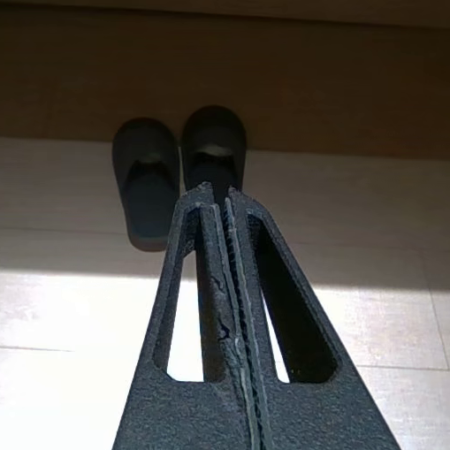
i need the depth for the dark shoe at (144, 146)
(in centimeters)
92.2
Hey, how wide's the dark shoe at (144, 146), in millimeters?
96
